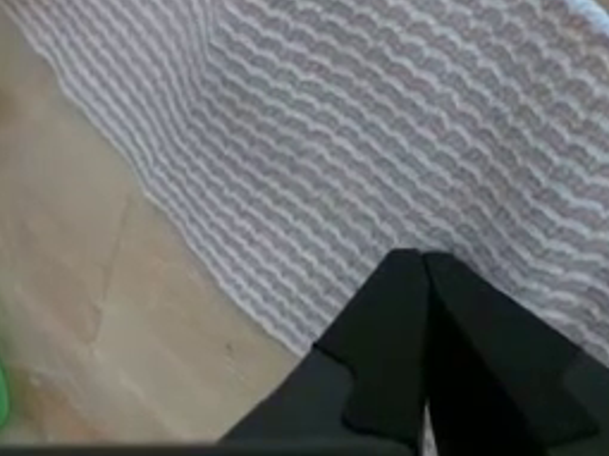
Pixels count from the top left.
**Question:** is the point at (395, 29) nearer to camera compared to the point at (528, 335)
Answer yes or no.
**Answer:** No.

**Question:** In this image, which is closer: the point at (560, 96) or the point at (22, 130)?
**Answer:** point at (560, 96)

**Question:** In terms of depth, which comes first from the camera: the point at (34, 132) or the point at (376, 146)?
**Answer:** point at (376, 146)

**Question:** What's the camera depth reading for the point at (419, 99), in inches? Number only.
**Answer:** 4.1

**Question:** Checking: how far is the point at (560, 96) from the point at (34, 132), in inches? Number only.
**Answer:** 4.4

